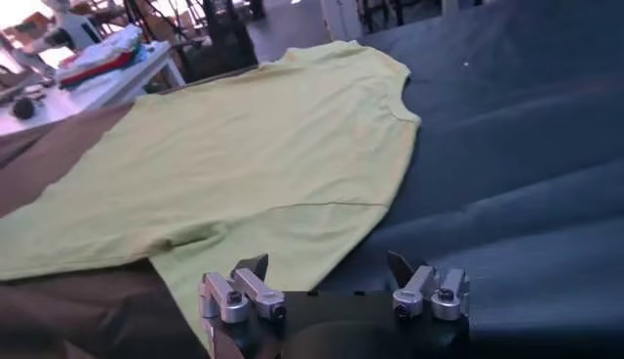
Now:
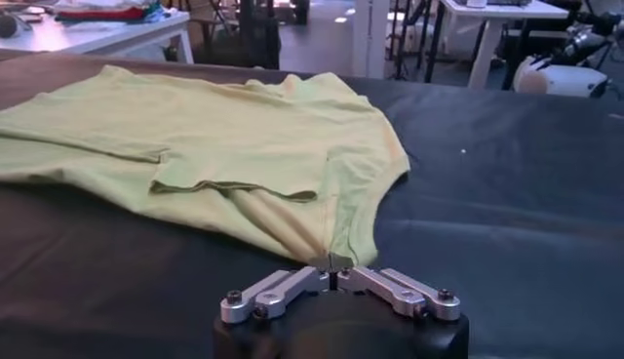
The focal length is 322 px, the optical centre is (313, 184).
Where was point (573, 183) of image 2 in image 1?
[565, 56]
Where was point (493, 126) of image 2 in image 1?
[483, 36]
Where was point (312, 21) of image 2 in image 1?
[270, 11]
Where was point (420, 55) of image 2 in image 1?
[385, 6]
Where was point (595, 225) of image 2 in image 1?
[591, 79]
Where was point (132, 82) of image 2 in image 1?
[161, 111]
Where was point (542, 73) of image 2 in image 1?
out of view
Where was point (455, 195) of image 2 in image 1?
[472, 97]
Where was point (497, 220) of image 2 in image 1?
[512, 103]
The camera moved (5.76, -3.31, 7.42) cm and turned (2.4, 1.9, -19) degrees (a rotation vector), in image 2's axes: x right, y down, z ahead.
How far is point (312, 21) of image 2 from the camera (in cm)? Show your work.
Same point in image 1: (270, 11)
Lens distortion: small
Without the rotation = (270, 11) rotated by (-2.4, -1.9, 19) degrees = (316, 21)
Shift in x = 316 − 312 = 4 px, too small to triangulate
Depth ≈ 485.7 cm
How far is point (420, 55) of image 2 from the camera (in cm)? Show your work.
Same point in image 1: (385, 6)
Lens distortion: small
Without the rotation = (385, 6) rotated by (-2.4, -1.9, 19) degrees = (423, 55)
Shift in x = 423 − 420 = 3 px, too small to triangulate
Depth ≈ 311.3 cm
